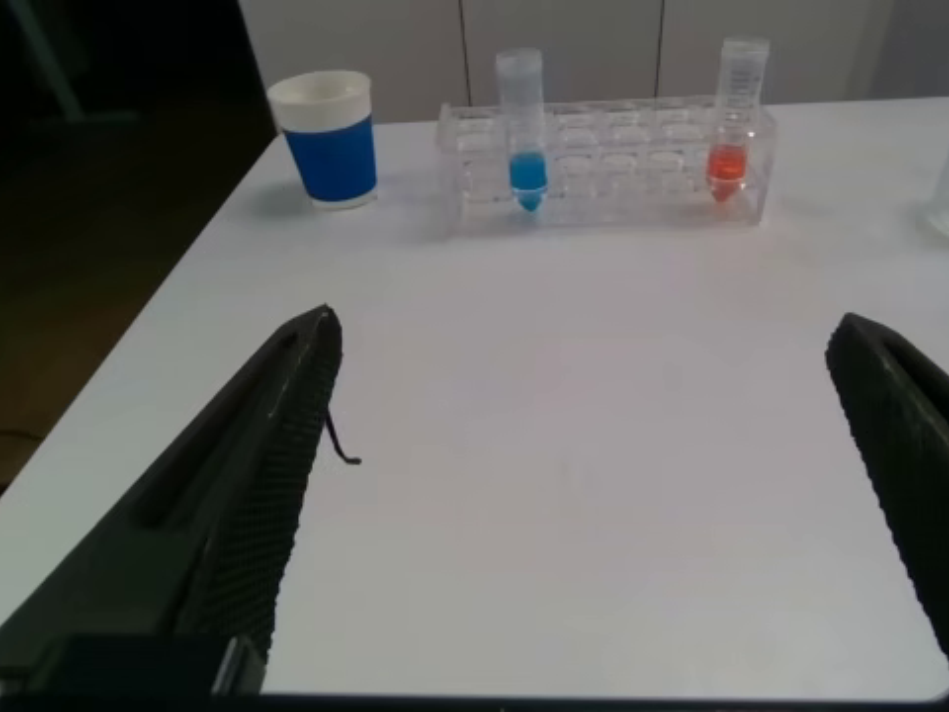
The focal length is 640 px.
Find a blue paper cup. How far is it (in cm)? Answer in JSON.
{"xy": [323, 107], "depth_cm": 46.3}
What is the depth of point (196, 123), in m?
2.838
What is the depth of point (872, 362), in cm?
10.2
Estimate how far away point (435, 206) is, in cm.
52.1
